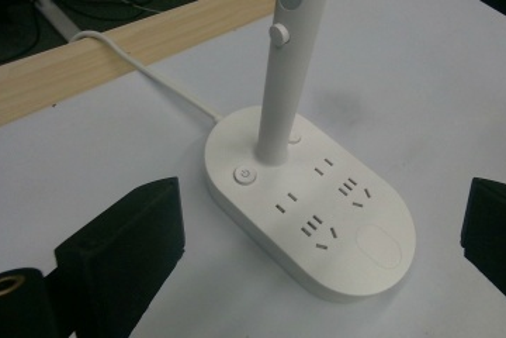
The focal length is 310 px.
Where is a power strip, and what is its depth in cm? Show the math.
Position in the image: (321, 213)
Opposite edges: (222, 121), (396, 282)
Size in the image = √((396 - 222)² + (282 - 121)²) = 237 px
Real size ≈ 17.4 cm
Distance from the camera = focal length · real size / size in the image = 310 · 17.4 / 237 = 22.8 cm
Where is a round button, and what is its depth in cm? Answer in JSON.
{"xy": [245, 173], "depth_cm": 22.1}
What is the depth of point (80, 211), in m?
0.221
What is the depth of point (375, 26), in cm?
40.7
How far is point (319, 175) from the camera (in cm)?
23.4
